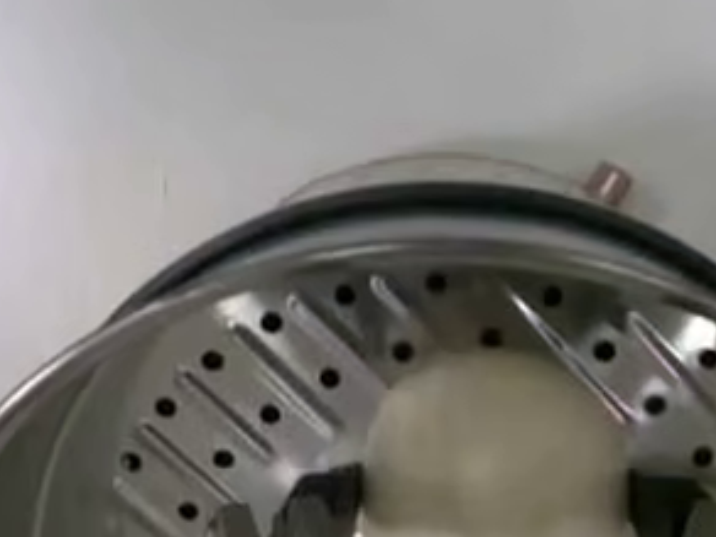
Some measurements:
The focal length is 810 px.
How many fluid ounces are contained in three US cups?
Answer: Three US cups contain 24 US fluid ounces.
So which is further, the perforated tray @ (214, 418) or the steamed baozi @ (496, 442)? Tell me briefly.
Answer: Farther: the perforated tray
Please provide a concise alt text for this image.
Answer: Pale, rounded item in a perforated metal steamer
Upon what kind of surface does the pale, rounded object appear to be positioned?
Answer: The pale, rounded object appears to be on a metal surface with holes and raised ridges.
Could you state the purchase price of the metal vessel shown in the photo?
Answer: The purchase price of the vessel cannot be determined from the photo.
Estimate the camera's range to the surface at (256, 413). (Unit: millimeters) Tell me briefly.
Answer: Close to 263 millimetres.
